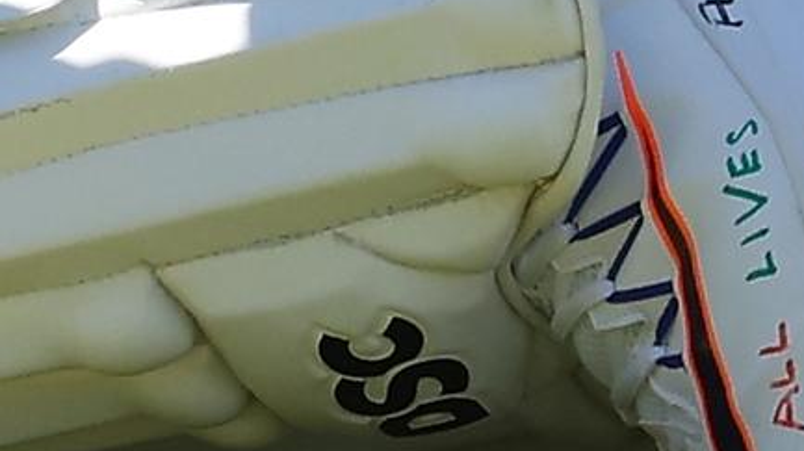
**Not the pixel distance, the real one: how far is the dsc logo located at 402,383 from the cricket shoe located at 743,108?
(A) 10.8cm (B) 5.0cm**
A

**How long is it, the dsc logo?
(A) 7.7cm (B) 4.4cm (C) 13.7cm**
B

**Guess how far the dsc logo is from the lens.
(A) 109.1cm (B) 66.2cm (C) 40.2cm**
A

